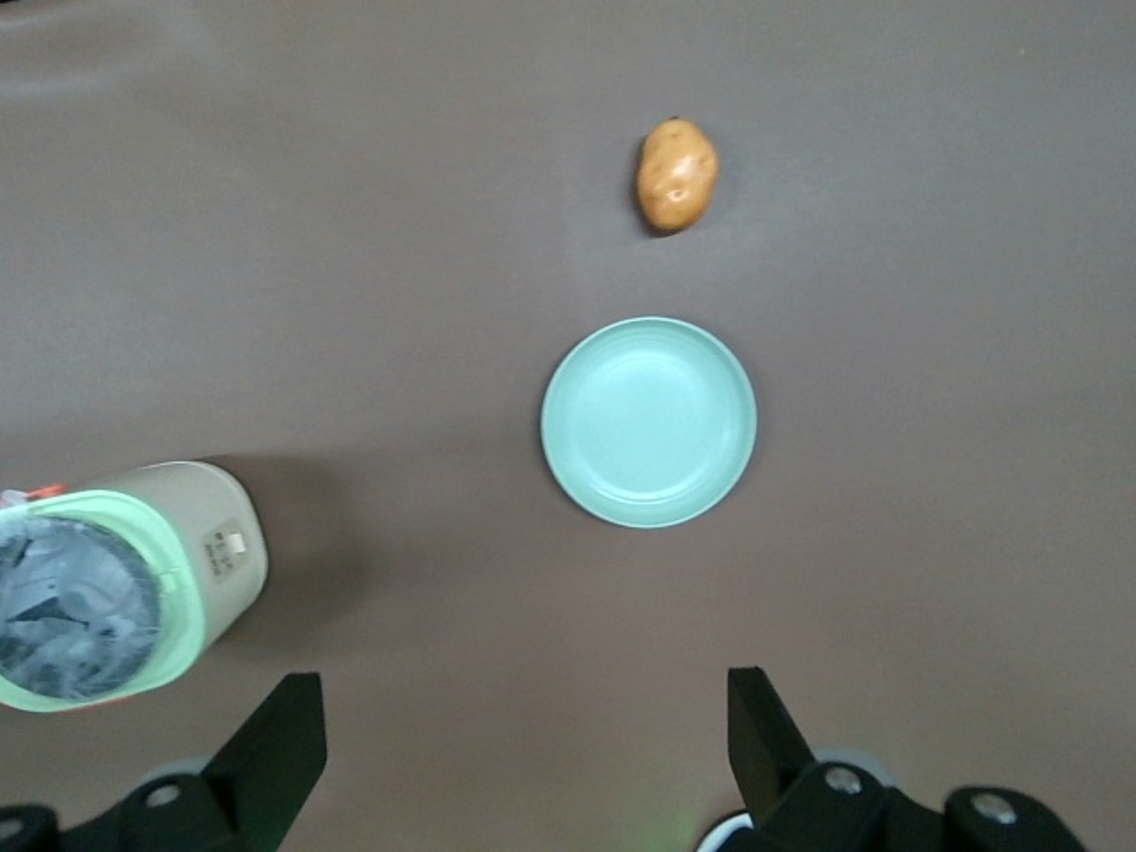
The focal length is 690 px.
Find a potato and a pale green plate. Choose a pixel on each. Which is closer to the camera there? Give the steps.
Potato: at (678, 176), depth ≈ 57.6 cm
Pale green plate: at (650, 421), depth ≈ 65.1 cm
Comparison: 57.6 < 65.1
Closer: potato
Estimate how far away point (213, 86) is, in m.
0.603
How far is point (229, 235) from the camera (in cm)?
62.3
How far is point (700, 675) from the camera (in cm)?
70.1
